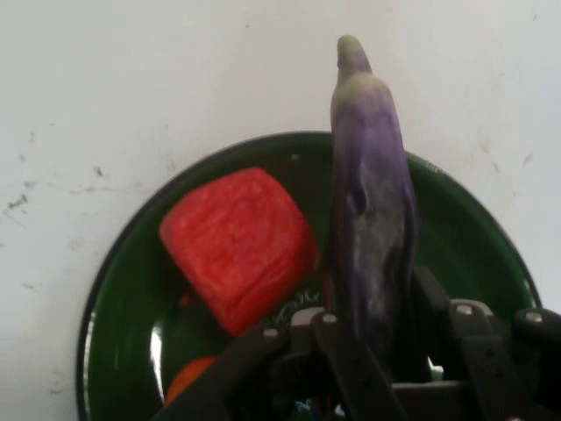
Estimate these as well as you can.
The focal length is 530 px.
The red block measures 6 cm across.
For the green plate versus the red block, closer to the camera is the red block.
